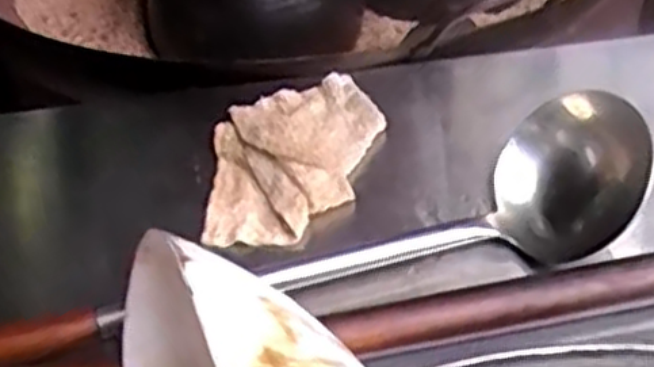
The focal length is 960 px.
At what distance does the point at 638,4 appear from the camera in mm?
1077

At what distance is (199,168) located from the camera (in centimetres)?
77.0

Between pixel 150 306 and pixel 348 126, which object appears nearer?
pixel 150 306

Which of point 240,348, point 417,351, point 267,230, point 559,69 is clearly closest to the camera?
point 240,348

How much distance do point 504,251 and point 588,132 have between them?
0.340 ft

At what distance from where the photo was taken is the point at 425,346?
624mm

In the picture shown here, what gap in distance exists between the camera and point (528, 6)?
861 mm

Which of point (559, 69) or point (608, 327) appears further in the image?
point (559, 69)

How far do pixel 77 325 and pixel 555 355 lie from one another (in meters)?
0.317

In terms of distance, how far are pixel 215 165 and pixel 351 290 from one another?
0.163m

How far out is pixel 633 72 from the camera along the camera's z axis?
31.77 inches

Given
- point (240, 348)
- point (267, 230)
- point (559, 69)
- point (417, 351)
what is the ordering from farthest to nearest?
point (559, 69)
point (267, 230)
point (417, 351)
point (240, 348)

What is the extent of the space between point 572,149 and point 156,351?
0.325m

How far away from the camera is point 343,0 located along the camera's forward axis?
1055mm

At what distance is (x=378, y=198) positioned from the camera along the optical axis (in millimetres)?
742

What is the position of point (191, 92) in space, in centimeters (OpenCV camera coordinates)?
(-12.0, -8.0, 84.0)

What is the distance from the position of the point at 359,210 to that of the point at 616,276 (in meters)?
0.196

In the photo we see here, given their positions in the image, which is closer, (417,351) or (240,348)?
(240,348)

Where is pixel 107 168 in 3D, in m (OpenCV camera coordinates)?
(-0.181, -0.012, 0.782)

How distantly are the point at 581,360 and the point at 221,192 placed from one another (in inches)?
11.73

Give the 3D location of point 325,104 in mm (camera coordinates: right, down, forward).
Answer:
(-1, -67, 814)

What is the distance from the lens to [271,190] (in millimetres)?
741

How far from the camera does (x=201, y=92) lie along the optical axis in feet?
2.743
